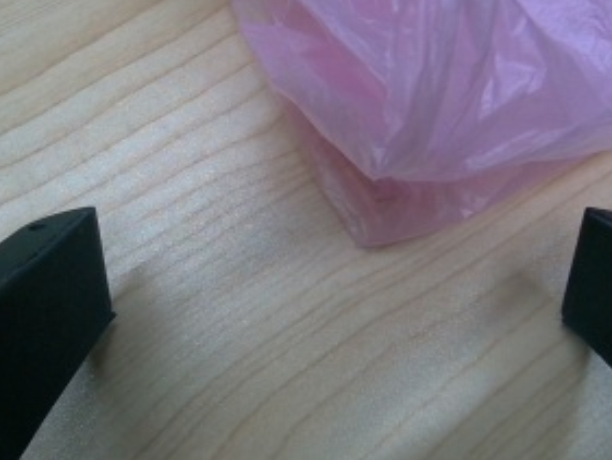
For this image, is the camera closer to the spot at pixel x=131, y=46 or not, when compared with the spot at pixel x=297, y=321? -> no
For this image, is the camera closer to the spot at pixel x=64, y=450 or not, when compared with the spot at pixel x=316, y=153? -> yes
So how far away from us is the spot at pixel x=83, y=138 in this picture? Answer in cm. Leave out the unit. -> 11.2
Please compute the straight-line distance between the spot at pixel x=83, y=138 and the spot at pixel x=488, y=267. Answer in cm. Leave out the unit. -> 9.9
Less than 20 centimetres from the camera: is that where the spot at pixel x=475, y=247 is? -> yes
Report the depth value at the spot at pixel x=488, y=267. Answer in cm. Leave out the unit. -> 10.2
